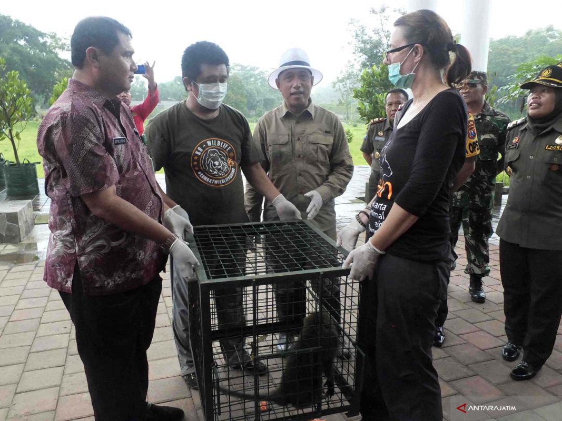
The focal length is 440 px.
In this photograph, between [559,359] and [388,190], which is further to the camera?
[559,359]

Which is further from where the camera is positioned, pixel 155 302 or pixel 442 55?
pixel 155 302

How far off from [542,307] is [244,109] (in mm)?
8489

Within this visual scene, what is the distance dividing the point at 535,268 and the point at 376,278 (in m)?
1.32

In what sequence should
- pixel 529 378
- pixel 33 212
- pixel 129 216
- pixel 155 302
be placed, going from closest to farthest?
pixel 129 216 < pixel 155 302 < pixel 529 378 < pixel 33 212

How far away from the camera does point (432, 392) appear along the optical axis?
5.15 feet

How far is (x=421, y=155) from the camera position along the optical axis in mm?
1427

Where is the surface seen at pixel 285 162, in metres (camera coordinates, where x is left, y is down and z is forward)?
(-0.03, -0.30, 2.71)

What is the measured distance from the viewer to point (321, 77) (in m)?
2.85

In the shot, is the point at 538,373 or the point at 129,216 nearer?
the point at 129,216

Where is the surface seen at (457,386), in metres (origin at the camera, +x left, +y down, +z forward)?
(-0.93, 0.93, 2.32)

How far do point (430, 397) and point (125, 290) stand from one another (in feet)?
3.85

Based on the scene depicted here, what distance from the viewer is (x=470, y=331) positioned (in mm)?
2928

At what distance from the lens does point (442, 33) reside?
4.99 feet

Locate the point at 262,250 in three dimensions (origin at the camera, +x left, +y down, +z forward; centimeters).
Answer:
(9, 18, 197)

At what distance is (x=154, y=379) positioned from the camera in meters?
2.43

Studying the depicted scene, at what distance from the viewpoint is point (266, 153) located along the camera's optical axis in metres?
2.78

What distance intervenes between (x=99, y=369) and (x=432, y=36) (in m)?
1.70

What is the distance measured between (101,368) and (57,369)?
1.13 metres

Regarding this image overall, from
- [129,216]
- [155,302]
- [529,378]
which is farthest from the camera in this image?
[529,378]

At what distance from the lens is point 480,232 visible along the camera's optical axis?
3417mm

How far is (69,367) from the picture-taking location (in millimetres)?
2526

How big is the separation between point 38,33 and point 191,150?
29.0 metres
